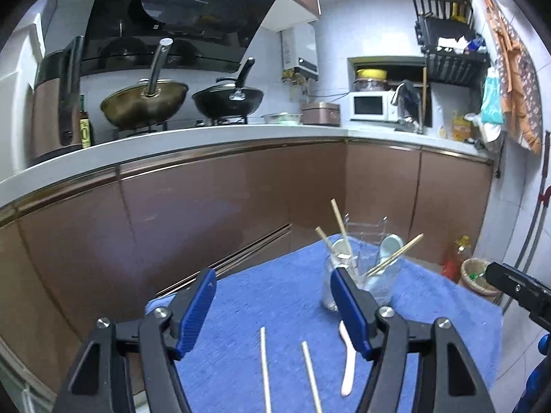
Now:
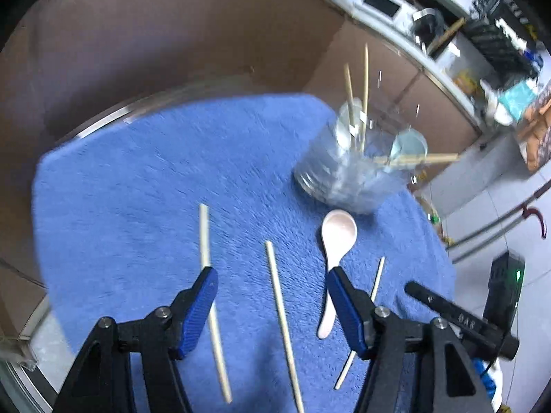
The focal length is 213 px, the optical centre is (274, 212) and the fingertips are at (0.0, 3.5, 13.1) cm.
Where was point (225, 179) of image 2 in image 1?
[273, 312]
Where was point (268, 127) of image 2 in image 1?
[301, 272]
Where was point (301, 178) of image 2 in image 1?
[324, 301]
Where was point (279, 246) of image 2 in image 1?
[312, 344]
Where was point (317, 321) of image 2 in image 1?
[340, 383]
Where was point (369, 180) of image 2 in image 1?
[368, 286]
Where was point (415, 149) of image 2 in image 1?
[395, 247]
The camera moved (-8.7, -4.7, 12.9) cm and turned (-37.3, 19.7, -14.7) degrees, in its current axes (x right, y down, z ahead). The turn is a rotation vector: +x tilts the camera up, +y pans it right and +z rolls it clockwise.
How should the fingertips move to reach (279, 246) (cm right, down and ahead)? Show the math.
Match in image 1: (312, 344)
Lens distortion: too large to triangulate
Estimated depth ≈ 21.9 cm
Right of the camera = (x − centre x) × depth ÷ focal length = (279 − 274) × 21.9 ÷ 213 = 0.5 cm
Down from the camera = (y − centre y) × depth ÷ focal length = (246 − 212) × 21.9 ÷ 213 = 3.5 cm
From the fingertips = (right, down, depth) − fingertips = (0.5, 3.5, 21.9) − (0.0, 3.5, 13.1) = (0.5, 0.0, 8.8) cm
Between the fingers? no
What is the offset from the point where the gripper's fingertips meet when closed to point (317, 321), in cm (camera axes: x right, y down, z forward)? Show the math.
Match in image 1: (340, 383)
Lens distortion: too large to triangulate
Estimated depth ≈ 19.1 cm
Right of the camera ≈ 4.3 cm
Down from the camera ≈ 10.9 cm
From the fingertips = (right, down, depth) − fingertips = (4.3, 10.9, 19.1) − (0.0, 3.5, 13.1) = (4.3, 7.4, 6.0) cm
Between the fingers? no
